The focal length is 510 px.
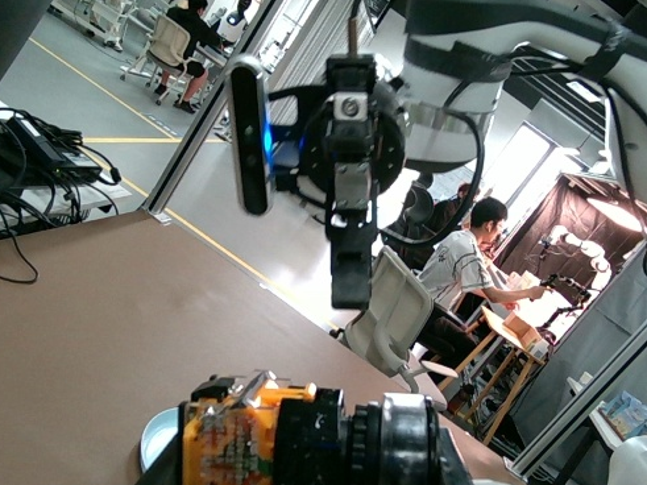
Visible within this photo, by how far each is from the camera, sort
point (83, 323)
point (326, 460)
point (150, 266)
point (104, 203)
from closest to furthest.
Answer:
point (326, 460)
point (83, 323)
point (150, 266)
point (104, 203)

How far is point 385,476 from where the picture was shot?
0.127 m

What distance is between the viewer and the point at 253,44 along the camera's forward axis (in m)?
1.197

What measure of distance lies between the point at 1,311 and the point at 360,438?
75.8cm

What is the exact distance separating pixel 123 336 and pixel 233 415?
780 mm

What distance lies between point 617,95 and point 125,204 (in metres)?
1.146

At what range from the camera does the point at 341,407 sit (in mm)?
140

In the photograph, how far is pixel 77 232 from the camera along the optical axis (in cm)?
103.2

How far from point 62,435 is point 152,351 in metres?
0.246

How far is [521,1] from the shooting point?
36.0 cm

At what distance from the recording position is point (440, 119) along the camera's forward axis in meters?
0.414

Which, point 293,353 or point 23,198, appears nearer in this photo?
point 23,198

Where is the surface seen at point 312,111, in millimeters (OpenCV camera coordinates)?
(-7, -86, 339)

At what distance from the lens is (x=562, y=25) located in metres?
0.368

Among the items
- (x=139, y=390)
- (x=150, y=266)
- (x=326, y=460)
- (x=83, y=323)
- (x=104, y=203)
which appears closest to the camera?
(x=326, y=460)

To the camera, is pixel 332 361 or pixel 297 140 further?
pixel 332 361

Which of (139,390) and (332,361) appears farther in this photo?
(332,361)

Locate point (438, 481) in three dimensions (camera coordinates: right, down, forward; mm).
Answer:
(29, 60, 125)

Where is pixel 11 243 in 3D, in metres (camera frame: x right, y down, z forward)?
(-0.526, 0.001, 0.878)

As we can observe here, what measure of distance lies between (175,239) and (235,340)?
36.9cm

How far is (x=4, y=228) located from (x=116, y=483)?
1.721 ft

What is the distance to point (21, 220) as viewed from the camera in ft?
3.077

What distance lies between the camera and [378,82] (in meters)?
0.338
